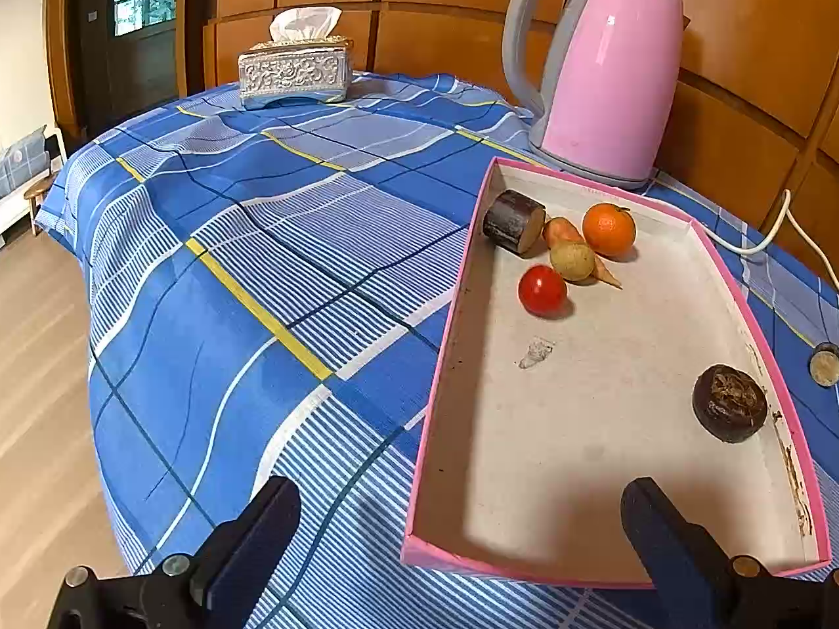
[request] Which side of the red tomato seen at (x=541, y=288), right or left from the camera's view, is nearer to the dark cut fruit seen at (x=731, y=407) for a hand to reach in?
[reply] right
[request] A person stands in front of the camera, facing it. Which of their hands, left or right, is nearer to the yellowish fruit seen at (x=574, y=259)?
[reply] left
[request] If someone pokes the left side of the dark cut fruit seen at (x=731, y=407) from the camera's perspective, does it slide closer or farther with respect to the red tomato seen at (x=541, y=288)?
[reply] farther
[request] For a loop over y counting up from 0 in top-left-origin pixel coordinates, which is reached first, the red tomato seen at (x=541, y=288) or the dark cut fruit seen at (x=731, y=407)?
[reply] the red tomato
